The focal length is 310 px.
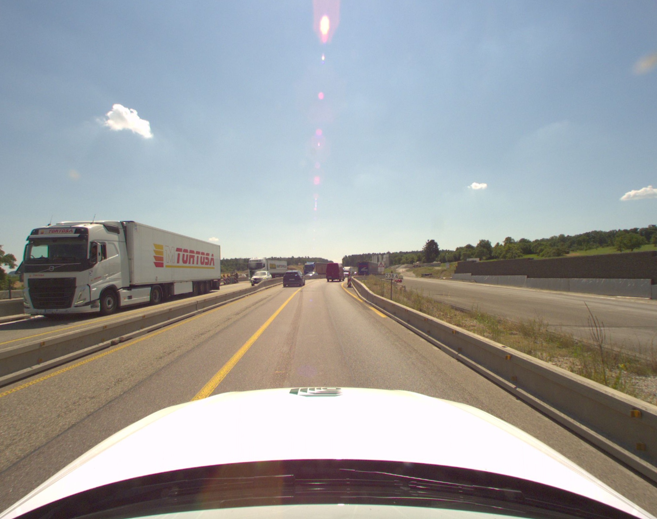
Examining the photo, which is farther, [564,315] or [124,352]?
[564,315]

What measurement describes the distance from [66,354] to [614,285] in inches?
2050

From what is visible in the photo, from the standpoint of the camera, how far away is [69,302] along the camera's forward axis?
11352mm

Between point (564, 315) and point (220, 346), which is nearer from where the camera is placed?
point (220, 346)

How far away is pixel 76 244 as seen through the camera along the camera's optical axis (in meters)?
11.8

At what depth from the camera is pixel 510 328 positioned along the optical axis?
12.9m

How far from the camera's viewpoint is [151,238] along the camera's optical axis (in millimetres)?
15596

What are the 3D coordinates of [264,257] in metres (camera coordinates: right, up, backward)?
(-10.72, 0.28, -51.38)

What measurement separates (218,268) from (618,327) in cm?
2664

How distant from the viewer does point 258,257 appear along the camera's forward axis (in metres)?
50.1

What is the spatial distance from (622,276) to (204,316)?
48.2 m

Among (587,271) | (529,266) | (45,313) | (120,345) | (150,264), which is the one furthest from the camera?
(529,266)

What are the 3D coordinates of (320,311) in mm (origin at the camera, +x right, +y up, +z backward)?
(-357, -1920, -11742)

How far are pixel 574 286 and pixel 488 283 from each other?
57.3 ft

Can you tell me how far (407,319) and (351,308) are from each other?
399 cm

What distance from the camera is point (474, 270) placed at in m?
75.2

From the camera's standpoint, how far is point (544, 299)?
32.5m

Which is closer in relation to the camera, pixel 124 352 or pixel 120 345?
pixel 124 352

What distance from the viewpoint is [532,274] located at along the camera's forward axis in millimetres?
55001

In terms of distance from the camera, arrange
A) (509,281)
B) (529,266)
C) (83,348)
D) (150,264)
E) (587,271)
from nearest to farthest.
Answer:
1. (83,348)
2. (150,264)
3. (587,271)
4. (529,266)
5. (509,281)

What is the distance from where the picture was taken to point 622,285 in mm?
38922

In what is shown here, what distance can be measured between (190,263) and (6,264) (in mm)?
57345

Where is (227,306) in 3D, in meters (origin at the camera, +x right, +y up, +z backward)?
(-4.57, -2.10, -13.81)
